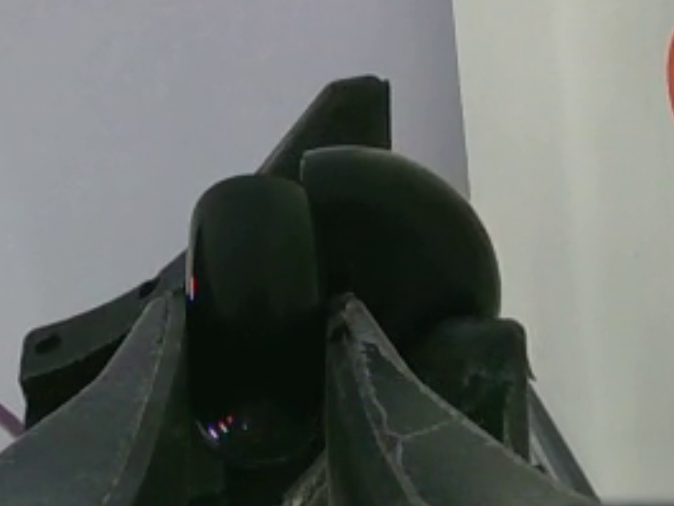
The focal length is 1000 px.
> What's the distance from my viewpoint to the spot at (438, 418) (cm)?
Looks like 9.9 centimetres.
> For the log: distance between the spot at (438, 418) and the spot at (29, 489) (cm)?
It's about 4.0 centimetres.
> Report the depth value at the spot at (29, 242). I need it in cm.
I'd estimate 82.0 centimetres.
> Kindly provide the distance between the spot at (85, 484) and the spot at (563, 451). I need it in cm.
Best guess: 57.5 centimetres.
